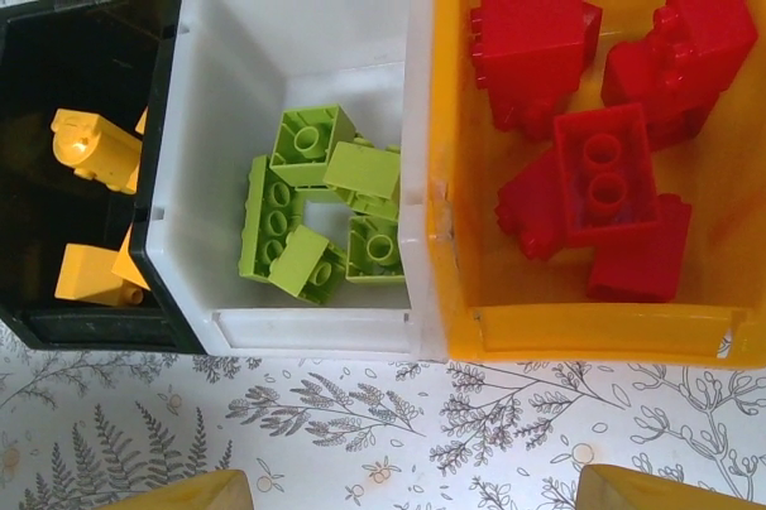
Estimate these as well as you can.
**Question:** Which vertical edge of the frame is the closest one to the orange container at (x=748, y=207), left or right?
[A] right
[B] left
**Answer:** [A]

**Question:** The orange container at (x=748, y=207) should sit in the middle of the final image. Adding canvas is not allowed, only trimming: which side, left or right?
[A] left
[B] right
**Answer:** [A]

